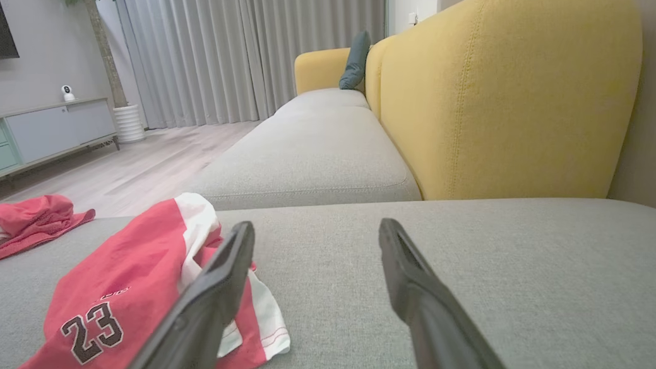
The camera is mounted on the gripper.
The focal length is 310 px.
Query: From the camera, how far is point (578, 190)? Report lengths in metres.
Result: Close to 0.565 m.
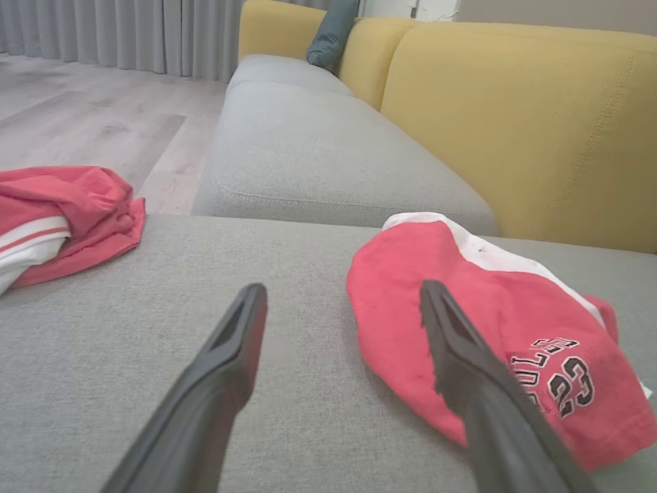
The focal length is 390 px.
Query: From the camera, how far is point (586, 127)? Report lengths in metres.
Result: Close to 0.627 m.
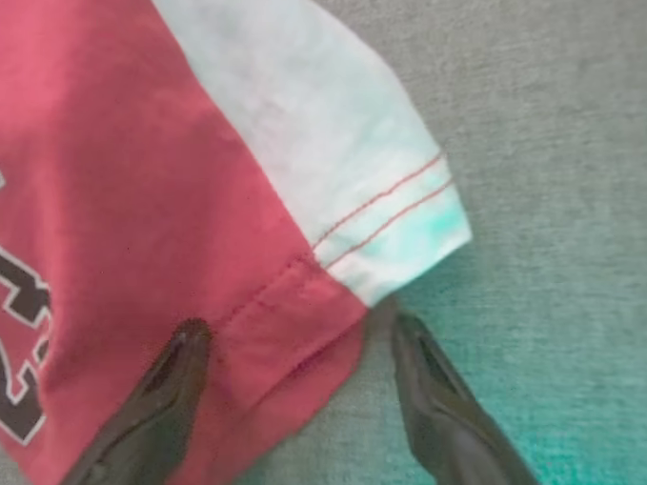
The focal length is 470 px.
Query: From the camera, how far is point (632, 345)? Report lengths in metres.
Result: Close to 0.093 m.
